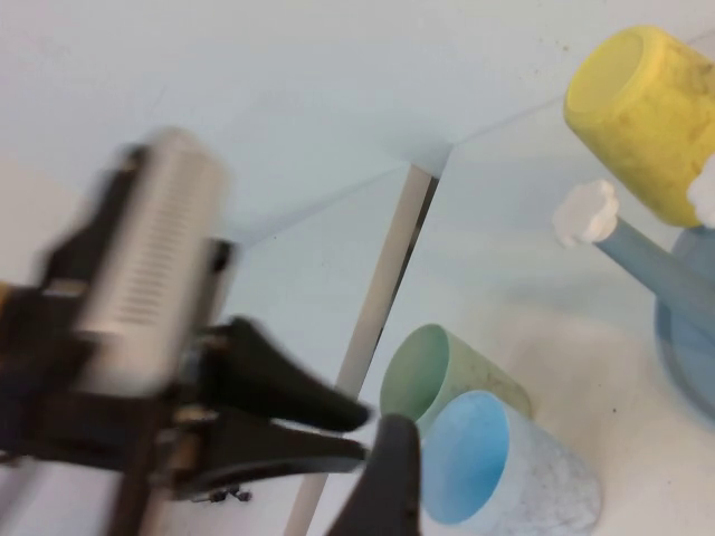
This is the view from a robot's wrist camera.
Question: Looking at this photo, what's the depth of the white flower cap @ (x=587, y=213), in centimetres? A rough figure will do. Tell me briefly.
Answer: It's 27 centimeters away.

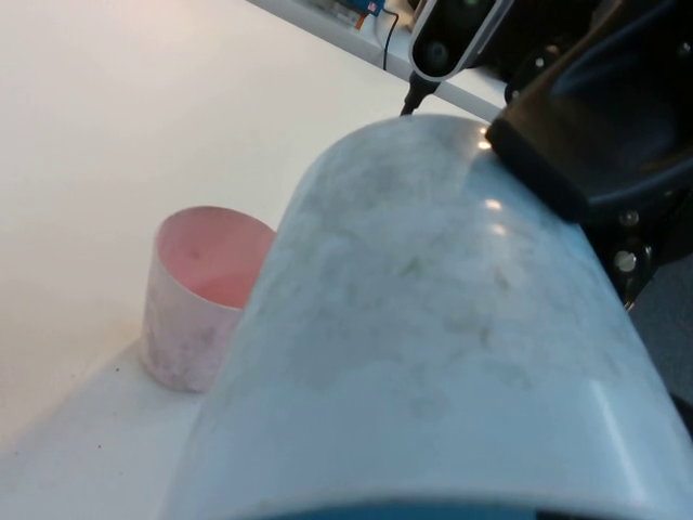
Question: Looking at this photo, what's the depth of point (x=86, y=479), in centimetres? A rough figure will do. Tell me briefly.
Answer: It's 31 centimeters away.

